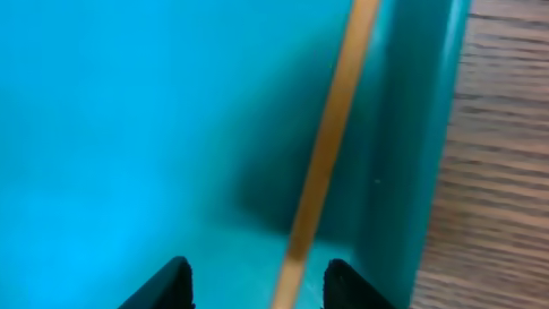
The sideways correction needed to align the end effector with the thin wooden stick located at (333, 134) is two centimetres to the right.
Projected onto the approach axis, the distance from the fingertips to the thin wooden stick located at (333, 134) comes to three centimetres.
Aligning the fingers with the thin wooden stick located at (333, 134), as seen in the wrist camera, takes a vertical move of three centimetres up.
